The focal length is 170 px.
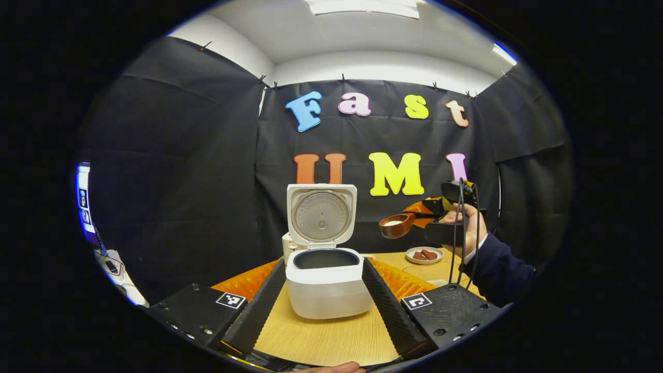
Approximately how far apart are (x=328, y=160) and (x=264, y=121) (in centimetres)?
53.7

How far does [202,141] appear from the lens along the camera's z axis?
0.58 m

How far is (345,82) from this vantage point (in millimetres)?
959

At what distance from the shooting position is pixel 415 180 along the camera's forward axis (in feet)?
2.93

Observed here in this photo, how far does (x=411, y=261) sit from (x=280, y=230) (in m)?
0.75

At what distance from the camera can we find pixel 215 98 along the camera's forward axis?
23.01 inches

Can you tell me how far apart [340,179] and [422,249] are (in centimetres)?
63.8

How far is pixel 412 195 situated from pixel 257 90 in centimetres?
128.7

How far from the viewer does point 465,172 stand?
82.0 cm

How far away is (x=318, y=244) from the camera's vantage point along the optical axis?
55.5cm

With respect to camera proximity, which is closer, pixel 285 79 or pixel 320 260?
pixel 320 260

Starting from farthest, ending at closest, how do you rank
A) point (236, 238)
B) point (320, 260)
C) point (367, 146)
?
point (367, 146) > point (236, 238) > point (320, 260)

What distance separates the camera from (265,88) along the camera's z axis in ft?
3.27

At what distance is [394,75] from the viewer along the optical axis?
37.17 inches

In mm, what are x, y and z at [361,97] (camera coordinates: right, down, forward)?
(203, -697, 942)

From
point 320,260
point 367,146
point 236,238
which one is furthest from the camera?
point 367,146

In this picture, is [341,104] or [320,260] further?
[341,104]

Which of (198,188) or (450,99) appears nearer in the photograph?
(198,188)

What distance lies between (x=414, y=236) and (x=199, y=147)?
4.205 ft

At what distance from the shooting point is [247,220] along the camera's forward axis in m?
0.87

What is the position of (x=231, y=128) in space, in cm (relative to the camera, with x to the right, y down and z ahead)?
(-55.2, -38.1, 74.4)

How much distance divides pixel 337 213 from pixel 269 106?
3.233 feet

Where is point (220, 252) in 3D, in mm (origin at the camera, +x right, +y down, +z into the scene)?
(-571, 374, 660)
